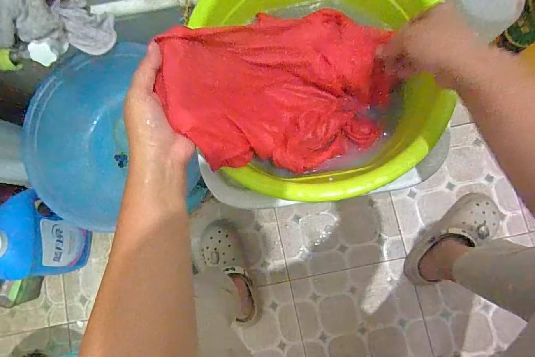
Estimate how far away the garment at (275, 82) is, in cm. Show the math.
Opposite edges: (155, 83), (396, 83)
Physical size ≈ 29.1 cm
Apparent size = 396 - 155 = 241 px
Focal length ≈ 320 px
Distance = focal length · physical size / apparent size = 320 · 29.1 / 241 = 38.6 cm
